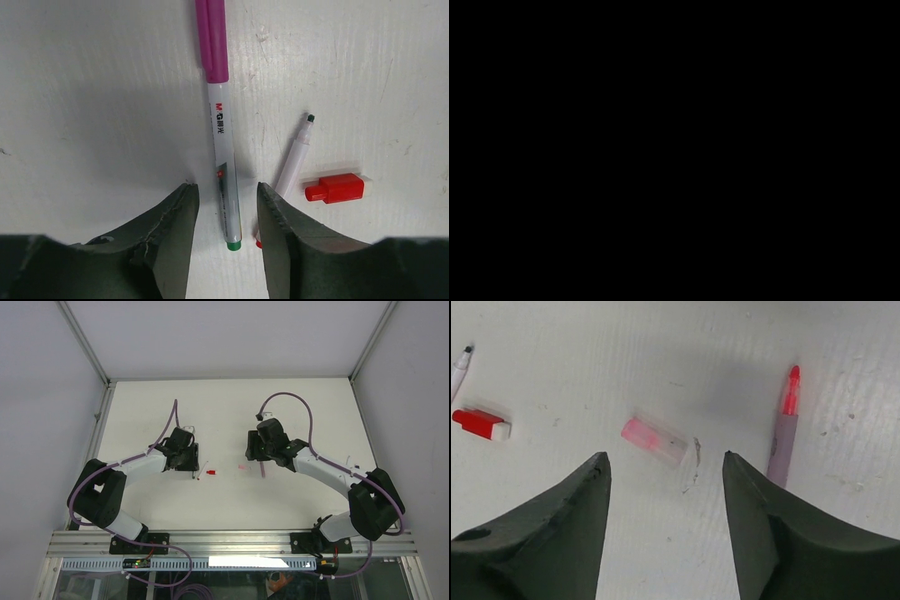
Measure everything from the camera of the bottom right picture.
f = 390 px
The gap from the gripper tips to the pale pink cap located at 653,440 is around 8.3 cm.
